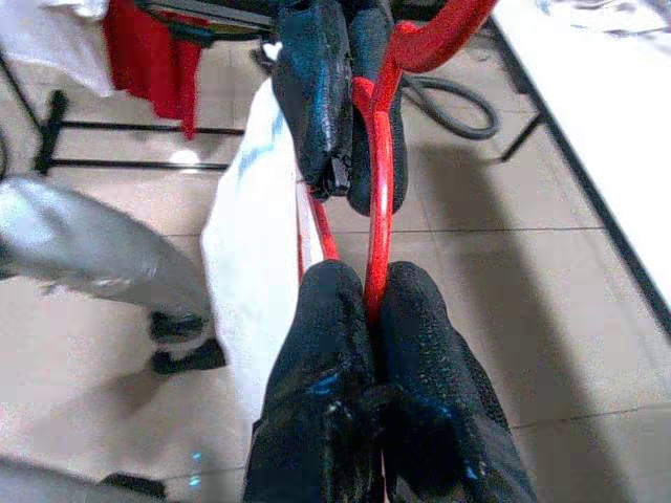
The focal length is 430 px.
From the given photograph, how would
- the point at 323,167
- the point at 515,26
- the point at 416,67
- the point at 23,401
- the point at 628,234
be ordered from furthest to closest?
1. the point at 23,401
2. the point at 515,26
3. the point at 628,234
4. the point at 323,167
5. the point at 416,67

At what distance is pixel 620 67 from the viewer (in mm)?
510

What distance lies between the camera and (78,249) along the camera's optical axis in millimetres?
401

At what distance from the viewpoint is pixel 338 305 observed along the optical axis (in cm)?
7.1

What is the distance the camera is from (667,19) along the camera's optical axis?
1.804 ft

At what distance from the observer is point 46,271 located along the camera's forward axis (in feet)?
1.30

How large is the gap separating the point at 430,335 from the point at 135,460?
0.91 m

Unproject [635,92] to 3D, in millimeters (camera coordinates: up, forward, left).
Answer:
(178, 487, -350)

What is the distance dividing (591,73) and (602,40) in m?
0.09

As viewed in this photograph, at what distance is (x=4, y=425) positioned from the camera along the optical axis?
0.78 metres

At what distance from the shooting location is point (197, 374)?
890mm

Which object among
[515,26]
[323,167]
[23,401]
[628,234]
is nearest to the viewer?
[323,167]

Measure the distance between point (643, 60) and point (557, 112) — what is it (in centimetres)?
21.6

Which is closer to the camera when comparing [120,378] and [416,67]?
[416,67]

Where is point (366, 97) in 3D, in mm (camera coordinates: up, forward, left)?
(32, 91, -7)

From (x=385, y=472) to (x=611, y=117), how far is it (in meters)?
0.51

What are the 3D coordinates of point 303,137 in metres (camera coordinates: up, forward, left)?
(0.024, 0.095, 0.007)

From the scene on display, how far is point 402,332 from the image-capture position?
6.9 cm

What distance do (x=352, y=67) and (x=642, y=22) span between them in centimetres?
63.9

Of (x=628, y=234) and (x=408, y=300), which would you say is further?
(x=628, y=234)

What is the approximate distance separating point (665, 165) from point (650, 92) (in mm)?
126

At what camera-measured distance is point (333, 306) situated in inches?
2.80
